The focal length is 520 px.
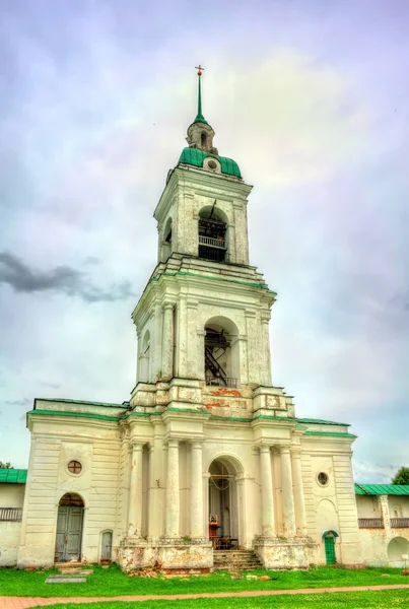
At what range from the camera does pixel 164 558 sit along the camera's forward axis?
20.7 meters

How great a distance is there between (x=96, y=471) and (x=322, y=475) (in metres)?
11.8

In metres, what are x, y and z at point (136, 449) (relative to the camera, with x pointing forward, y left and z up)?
(23.58, 3.07, -6.53)

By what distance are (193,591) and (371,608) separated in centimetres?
621

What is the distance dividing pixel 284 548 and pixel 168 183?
68.1 ft

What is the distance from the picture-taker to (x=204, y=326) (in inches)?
1086

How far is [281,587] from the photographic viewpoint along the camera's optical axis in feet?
58.9

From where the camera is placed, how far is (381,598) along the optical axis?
48.9ft

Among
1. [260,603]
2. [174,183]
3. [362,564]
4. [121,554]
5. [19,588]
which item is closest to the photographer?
[260,603]

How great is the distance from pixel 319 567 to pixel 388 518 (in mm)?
7042

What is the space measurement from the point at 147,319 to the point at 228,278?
5.31 meters

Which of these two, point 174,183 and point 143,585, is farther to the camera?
point 174,183

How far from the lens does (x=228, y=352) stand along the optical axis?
1125 inches

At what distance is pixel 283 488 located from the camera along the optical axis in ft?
79.3

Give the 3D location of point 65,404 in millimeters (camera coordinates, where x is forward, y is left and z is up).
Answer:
(24984, 6655, -4785)

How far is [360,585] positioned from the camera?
1878 cm

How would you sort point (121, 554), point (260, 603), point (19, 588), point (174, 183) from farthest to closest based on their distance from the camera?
point (174, 183)
point (121, 554)
point (19, 588)
point (260, 603)

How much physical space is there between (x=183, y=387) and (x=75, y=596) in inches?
410

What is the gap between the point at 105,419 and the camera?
82.8ft

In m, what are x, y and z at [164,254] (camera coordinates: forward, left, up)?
(32.50, 2.46, 3.13)

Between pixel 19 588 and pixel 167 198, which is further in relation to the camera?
pixel 167 198

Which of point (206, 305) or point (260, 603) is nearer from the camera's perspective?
point (260, 603)

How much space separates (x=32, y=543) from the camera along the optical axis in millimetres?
22203
